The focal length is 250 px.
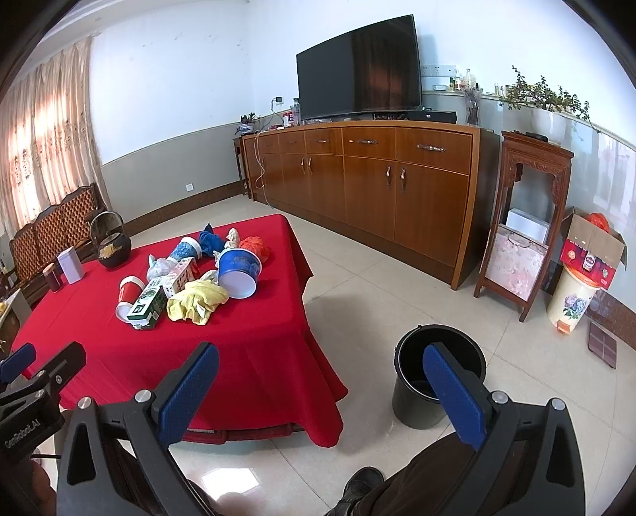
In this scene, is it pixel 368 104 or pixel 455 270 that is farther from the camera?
pixel 368 104

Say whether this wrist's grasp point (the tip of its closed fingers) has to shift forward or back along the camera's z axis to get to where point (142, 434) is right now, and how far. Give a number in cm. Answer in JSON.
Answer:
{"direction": "back", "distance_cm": 8.3}

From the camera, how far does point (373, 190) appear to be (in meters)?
1.257

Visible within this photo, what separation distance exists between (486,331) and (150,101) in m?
3.551

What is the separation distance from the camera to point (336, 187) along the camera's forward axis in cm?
147.2

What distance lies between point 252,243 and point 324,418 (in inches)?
16.21

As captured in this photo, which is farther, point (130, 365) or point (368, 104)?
point (368, 104)

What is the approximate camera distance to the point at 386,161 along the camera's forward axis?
3.601ft

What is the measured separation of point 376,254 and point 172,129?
2.654 m

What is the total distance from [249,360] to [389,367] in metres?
0.563

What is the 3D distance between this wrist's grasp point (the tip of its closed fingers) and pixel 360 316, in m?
0.901

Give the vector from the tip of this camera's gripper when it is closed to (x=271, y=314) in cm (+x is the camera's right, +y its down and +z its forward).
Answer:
(-8.0, 3.1, 25.6)

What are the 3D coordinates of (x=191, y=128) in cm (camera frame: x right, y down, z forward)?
(-152.7, -171.6, 221.5)

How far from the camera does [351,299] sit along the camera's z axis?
1.101 metres

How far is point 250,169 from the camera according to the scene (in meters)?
2.347

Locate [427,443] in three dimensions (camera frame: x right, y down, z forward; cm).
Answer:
(30.4, 48.7, 52.2)

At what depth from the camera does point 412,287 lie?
3.692 ft

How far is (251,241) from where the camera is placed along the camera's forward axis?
516 mm

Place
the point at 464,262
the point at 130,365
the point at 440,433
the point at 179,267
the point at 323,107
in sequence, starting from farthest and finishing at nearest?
the point at 323,107 > the point at 464,262 > the point at 440,433 > the point at 179,267 > the point at 130,365

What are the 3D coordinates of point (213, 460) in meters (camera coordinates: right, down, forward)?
(-0.316, 0.553, 0.508)

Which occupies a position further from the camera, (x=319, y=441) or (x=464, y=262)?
(x=464, y=262)

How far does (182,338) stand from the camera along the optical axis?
35.2cm

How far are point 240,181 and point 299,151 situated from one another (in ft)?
5.244

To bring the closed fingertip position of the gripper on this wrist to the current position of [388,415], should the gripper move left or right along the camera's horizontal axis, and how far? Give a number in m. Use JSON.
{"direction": "right", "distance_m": 0.202}

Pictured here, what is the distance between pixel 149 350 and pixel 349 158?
4.313 ft

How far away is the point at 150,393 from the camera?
0.065 metres

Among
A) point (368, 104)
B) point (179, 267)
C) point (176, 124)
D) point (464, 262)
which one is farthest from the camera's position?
point (176, 124)
